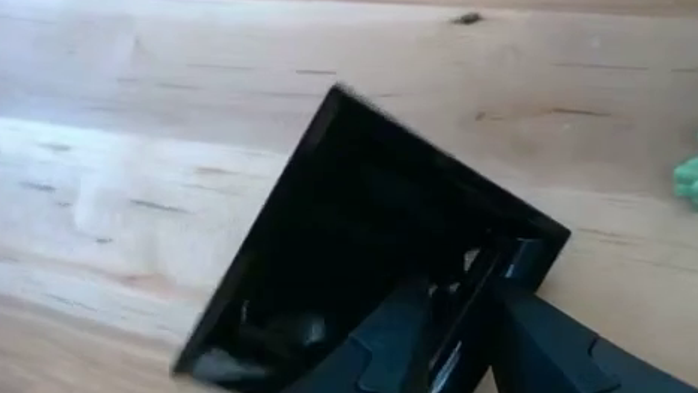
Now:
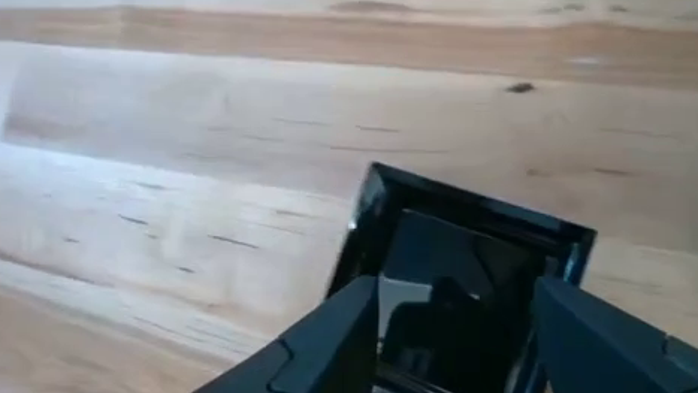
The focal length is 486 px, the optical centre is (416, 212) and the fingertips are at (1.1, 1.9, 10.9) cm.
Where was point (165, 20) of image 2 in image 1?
out of view
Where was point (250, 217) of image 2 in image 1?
[173, 177]
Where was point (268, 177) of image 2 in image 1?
[190, 130]
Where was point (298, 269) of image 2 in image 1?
[228, 234]
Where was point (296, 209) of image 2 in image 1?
[226, 167]
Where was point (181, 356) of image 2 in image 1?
[103, 337]
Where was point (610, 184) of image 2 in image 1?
[569, 125]
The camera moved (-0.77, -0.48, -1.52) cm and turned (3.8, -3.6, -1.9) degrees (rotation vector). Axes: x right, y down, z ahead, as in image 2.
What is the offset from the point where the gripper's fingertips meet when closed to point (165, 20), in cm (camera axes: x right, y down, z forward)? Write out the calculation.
Same point in image 1: out of view, so can't triangulate
Depth: about 19.1 cm
Right of the camera = (x - centre x) * depth / focal length = (165 - 416) * 19.1 / 486 = -9.9 cm
Down from the camera = (y - centre y) * depth / focal length = (20 - 212) * 19.1 / 486 = -7.5 cm
From the fingertips = (right, down, depth) - fingertips = (-9.9, -7.5, 19.1) - (1.1, 1.9, 10.9) = (-11.0, -9.4, 8.2) cm
Would closing now pinch that exact spot? no
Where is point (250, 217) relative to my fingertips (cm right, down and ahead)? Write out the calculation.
Same point in image 1: (173, 177)
Lens distortion: small
With the camera's turn undone = (173, 177) rotated by (-3.8, 3.6, 1.9) degrees = (211, 203)
Parallax in x = 211 - 250 = -39 px
Pixels from centre = 211 - 416 = -205 px
Depth = (focal length * move right - pixels from centre * move ahead) / parallax = (486 * (-0.77) - (-205) * (-1.52)) / (-39) = (-374.22 - 311.6) / (-39) = -685.82 / (-39) = 17.6 cm
Right of the camera = (x - centre x) * depth / focal length = (250 - 416) * 17.6 / 486 = -6.0 cm
Down from the camera = (y - centre y) * depth / focal length = (217 - 212) * 17.6 / 486 = 0.2 cm
From the fingertips = (right, down, depth) - fingertips = (-6.0, 0.2, 17.6) - (1.1, 1.9, 10.9) = (-7.1, -1.7, 6.7) cm
Would closing now pinch that exact spot? no
